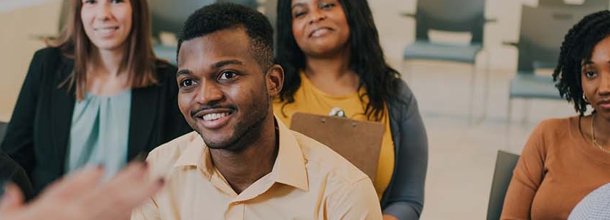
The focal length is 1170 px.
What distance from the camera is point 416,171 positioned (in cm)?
333

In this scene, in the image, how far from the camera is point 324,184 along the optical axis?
7.68ft

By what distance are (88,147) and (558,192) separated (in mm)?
1360

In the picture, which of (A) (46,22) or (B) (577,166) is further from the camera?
(A) (46,22)

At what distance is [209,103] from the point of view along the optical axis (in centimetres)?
240

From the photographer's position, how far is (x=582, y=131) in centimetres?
312

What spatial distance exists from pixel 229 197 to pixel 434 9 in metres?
6.42

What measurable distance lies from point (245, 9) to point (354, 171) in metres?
0.47

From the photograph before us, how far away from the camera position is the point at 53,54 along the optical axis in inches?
141

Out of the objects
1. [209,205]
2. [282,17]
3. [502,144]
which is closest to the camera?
[209,205]

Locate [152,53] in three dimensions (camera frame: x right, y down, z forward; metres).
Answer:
(-0.48, -0.18, 3.65)

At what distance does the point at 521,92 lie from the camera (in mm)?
6709

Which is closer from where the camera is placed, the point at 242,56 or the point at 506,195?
the point at 242,56

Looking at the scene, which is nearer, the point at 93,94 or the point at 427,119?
the point at 93,94

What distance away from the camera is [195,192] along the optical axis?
2.38 meters

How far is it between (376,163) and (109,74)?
97 cm

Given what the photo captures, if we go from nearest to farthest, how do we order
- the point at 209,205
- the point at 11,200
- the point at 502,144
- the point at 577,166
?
1. the point at 11,200
2. the point at 209,205
3. the point at 577,166
4. the point at 502,144

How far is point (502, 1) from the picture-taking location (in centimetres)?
1077

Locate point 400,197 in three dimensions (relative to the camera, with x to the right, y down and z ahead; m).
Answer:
(0.27, 0.25, 3.31)

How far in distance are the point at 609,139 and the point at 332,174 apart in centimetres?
102

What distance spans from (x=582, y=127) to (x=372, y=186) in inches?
38.6

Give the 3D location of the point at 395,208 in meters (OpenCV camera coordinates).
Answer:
(0.25, 0.27, 3.23)

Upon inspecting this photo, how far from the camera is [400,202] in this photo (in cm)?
328
